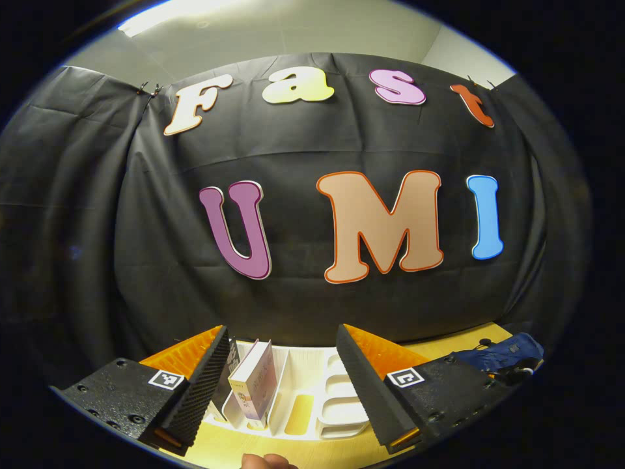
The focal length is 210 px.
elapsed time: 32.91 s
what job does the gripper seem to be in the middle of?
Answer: it seems to be picking up or placing a book-like item in a white rack.
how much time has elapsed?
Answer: 32.91 seconds
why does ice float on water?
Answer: ice is less dense than liquid water because its molecules spread out when it freezes.
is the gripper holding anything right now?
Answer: no, it looks empty
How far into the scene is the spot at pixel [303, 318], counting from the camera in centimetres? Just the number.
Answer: 56.1
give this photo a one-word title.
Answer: gripper
